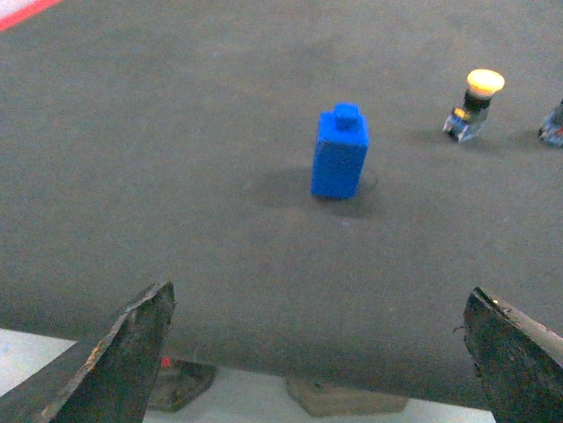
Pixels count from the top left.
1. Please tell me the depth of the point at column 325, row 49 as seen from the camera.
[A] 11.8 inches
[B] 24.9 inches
[B]
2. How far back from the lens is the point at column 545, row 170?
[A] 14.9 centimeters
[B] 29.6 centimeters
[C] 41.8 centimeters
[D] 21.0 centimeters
[C]
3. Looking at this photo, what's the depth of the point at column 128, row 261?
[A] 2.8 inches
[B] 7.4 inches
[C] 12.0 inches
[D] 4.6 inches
[C]
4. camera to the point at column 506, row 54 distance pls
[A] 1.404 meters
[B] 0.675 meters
[B]
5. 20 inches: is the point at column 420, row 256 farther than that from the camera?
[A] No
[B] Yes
[A]
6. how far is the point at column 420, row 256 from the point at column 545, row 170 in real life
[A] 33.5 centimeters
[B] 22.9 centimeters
[B]
